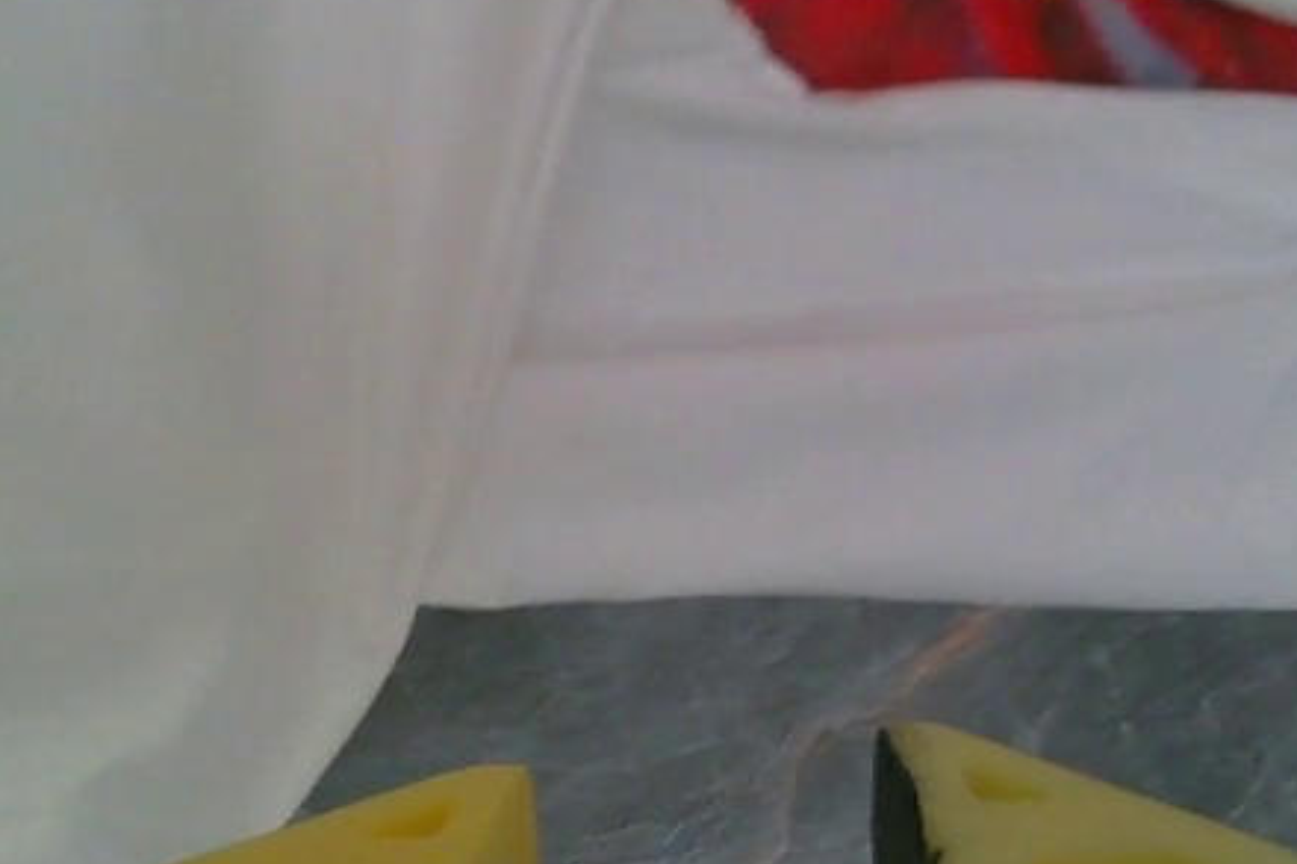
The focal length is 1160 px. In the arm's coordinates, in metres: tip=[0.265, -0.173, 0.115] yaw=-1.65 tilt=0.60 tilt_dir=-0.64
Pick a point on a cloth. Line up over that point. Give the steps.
Cloth: pixel (299, 225)
Going straight down, the gripper lands at: (499, 602)
Offset right in the image ≈ -0.031 m
Offset up in the image ≈ 0.061 m
Image right, in the arm's axes = (cos(yaw), sin(yaw)) = (cos(-1.65), sin(-1.65)) = (-0.079, -0.997)
Image up, in the arm's axes = (-sin(yaw), cos(yaw)) = (0.997, -0.079)
Move = offset right × image right + offset up × image up = -0.031 × (-0.079, -0.997) + 0.061 × (0.997, -0.079) = (0.063, 0.026) m
Target = tip + move = (0.265, -0.173) + (0.063, 0.026) = (0.328, -0.147) m
Distance to move = √(0.063² + 0.026²) = 0.068 m
Lined up before moving (within 0.02 m)? 0.068 ≥ 0.02, so no
